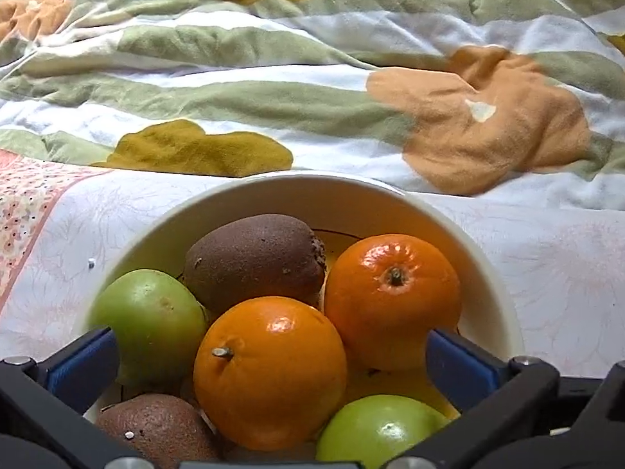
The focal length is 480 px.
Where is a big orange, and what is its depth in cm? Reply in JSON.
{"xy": [270, 369], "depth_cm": 16.0}
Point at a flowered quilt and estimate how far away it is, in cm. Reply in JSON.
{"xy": [509, 58], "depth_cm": 56.2}
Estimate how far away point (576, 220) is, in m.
0.24
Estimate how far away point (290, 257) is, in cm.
20.6
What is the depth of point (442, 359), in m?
0.12
